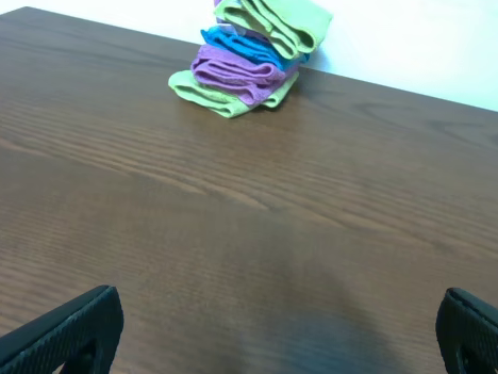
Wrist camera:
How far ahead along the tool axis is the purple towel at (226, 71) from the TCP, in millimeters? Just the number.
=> 379
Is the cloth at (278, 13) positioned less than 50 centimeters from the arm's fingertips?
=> Yes.
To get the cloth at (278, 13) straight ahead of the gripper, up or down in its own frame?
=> up
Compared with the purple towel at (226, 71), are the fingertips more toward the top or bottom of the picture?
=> Bottom.
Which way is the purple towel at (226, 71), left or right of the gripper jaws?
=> left
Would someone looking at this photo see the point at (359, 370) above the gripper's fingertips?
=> No.
